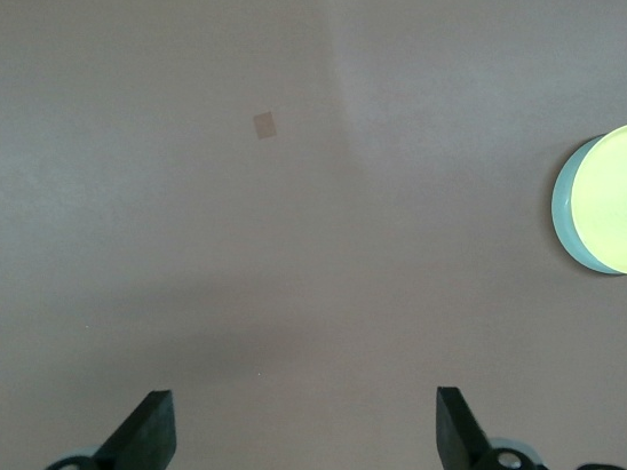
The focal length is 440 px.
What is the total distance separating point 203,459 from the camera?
59.5 centimetres

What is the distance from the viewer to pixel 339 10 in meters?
0.53

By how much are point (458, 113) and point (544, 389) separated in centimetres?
37.8

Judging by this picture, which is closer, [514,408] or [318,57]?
[318,57]

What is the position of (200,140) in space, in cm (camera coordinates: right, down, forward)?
(-13.9, -11.7, 55.3)

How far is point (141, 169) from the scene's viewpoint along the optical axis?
1.835 feet

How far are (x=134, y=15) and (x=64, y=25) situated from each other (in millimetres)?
86

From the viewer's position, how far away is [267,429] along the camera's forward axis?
58.9 cm

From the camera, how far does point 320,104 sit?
0.54 m

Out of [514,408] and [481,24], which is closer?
[481,24]

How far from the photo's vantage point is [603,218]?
20.99 inches

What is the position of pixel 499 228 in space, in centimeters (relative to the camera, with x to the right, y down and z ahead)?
(23.7, -0.9, 55.2)

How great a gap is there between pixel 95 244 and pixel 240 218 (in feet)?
0.61

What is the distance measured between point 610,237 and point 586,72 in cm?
20.8

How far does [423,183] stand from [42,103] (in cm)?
48.1

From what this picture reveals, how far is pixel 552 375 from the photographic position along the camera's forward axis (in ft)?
1.87

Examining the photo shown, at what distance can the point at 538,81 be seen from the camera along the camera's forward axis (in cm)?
53.2

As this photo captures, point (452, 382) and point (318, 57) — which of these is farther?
point (452, 382)

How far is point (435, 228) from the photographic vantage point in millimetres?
555

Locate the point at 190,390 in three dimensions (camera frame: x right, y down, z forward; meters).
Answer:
(-0.159, 0.203, 0.586)

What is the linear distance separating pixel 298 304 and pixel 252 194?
15.1cm
